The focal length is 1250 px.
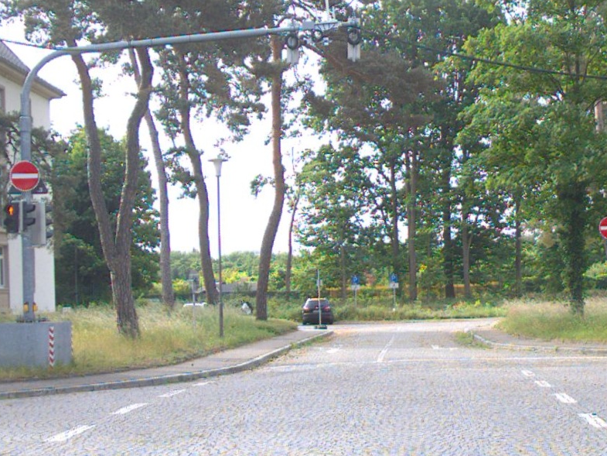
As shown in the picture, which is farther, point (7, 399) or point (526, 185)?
point (526, 185)

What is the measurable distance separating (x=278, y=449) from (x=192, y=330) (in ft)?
79.1

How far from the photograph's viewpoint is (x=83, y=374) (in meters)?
26.4

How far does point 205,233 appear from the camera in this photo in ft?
204

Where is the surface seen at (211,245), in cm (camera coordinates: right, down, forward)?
(-448, 86, 6256)

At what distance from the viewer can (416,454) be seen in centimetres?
1163

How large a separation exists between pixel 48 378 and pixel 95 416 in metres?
8.89

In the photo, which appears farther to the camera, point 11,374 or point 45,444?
point 11,374

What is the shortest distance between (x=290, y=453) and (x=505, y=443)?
213cm

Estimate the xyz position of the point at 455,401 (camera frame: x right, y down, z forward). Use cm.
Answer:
(210, 230, 1723)

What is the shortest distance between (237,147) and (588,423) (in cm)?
4807

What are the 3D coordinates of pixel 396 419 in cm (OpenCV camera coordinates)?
(112, 220, 1496)

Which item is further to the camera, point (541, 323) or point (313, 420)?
point (541, 323)

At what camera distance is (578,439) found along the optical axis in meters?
12.4

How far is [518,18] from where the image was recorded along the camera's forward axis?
3925cm

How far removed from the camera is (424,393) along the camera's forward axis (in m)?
18.7

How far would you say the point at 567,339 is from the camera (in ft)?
116

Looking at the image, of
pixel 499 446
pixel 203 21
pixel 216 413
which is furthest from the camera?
pixel 203 21

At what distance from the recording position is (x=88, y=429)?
50.7 feet

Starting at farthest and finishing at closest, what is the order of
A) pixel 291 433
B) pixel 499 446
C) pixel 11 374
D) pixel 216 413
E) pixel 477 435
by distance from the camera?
1. pixel 11 374
2. pixel 216 413
3. pixel 291 433
4. pixel 477 435
5. pixel 499 446

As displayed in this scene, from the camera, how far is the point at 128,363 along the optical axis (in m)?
28.3

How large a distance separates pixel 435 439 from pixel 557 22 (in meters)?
28.7

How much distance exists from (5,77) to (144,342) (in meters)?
31.6
